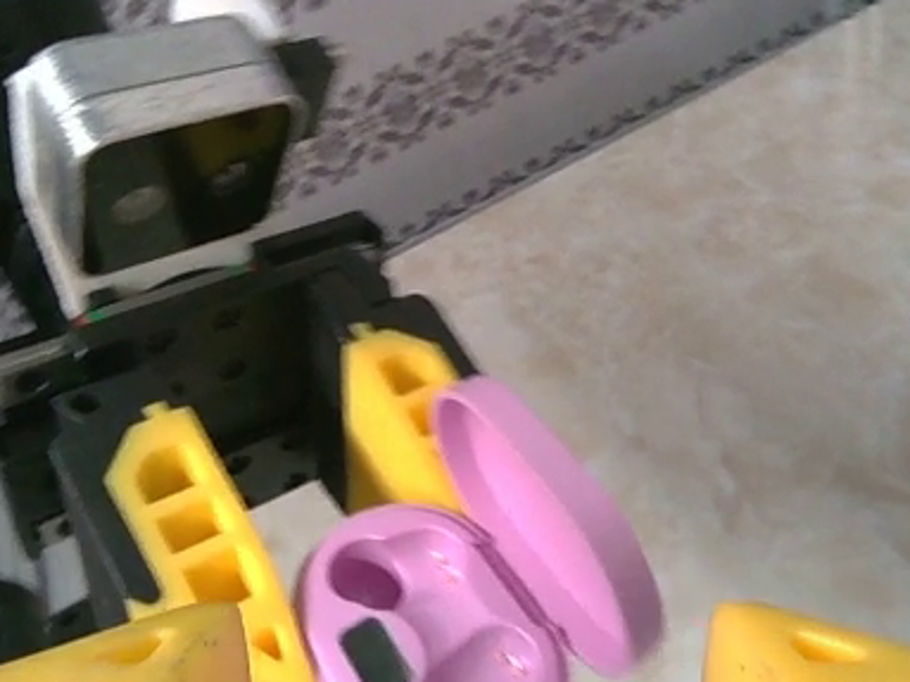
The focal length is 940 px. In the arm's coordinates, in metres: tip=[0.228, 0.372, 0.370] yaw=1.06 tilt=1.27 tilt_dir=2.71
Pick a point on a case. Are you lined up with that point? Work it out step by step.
Case: at (424, 666)
Spot straight below the gripper: below the picture
Error right in the picture ≈ -0.025 m
Error up in the picture ≈ 0.028 m
Picture right, in the arm's axes = (cos(yaw), sin(yaw)) = (cos(1.06), sin(1.06)) = (0.489, 0.872)
Picture up, in the arm's axes = (-sin(yaw), cos(yaw)) = (-0.872, 0.489)
Move = error right · picture right + error up · picture up = -0.025 · (0.489, 0.872) + 0.028 · (-0.872, 0.489) = (-0.037, -0.008) m
Goal = tip + move = (0.228, 0.372) + (-0.037, -0.008) = (0.191, 0.364) m
Distance to move = √((-0.037)² + (-0.008)²) = 0.038 m
Lined up (within 0.02 m)? 0.038 ≥ 0.02, so no
